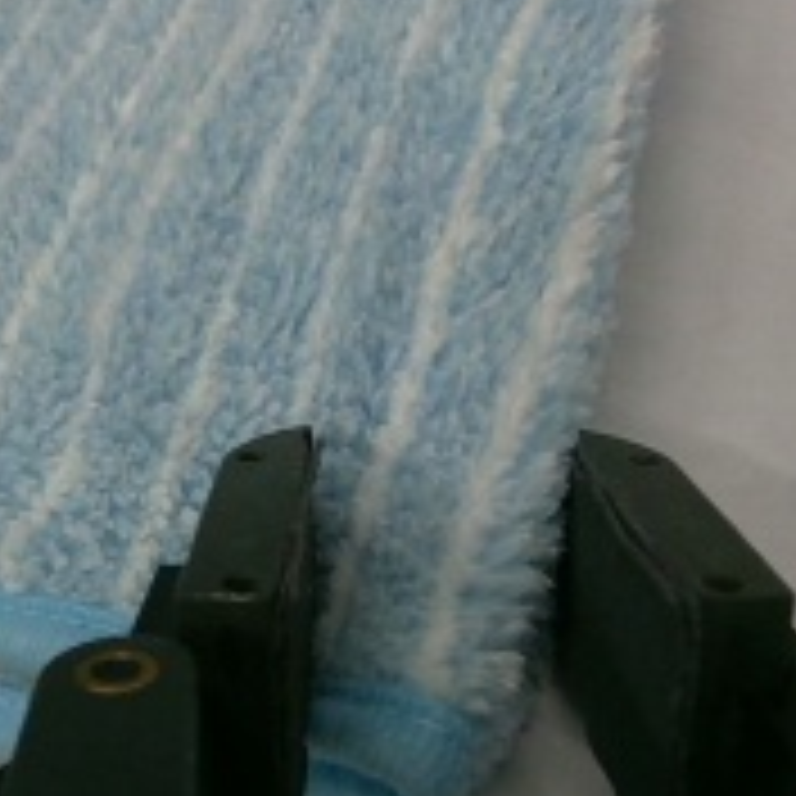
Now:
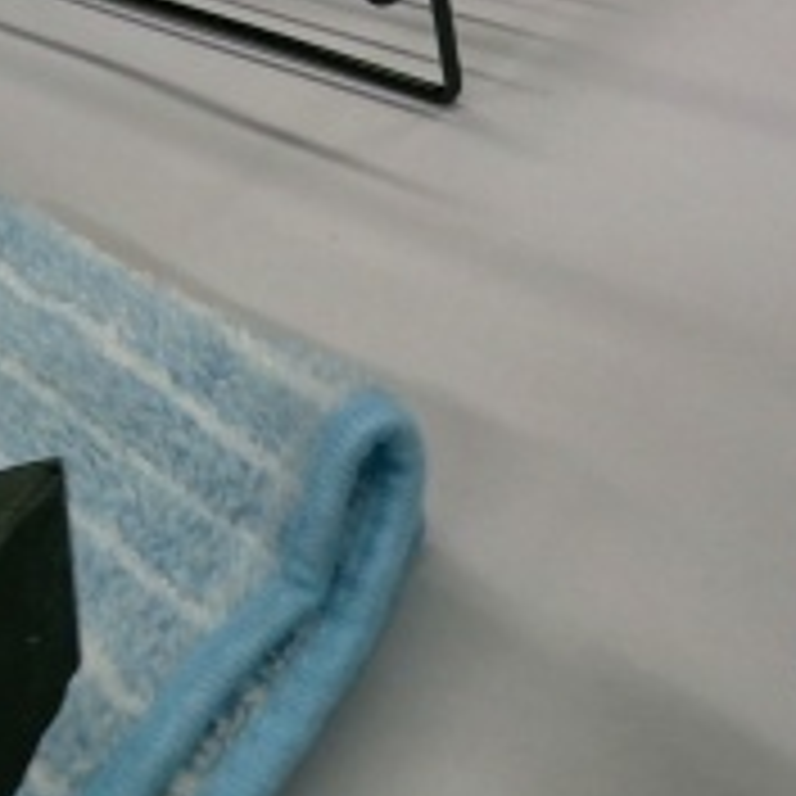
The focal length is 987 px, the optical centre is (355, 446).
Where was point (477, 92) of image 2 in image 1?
out of view
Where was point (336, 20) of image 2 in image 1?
out of view
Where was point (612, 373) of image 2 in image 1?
out of view
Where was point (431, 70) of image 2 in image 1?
out of view
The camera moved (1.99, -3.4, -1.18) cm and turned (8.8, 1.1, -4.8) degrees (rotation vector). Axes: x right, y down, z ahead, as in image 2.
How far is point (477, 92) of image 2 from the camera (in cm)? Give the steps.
Same point in image 1: out of view, so can't triangulate
Depth ≈ 23.0 cm
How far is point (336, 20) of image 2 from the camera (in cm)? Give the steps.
Same point in image 1: out of view, so can't triangulate
Depth ≈ 26.1 cm
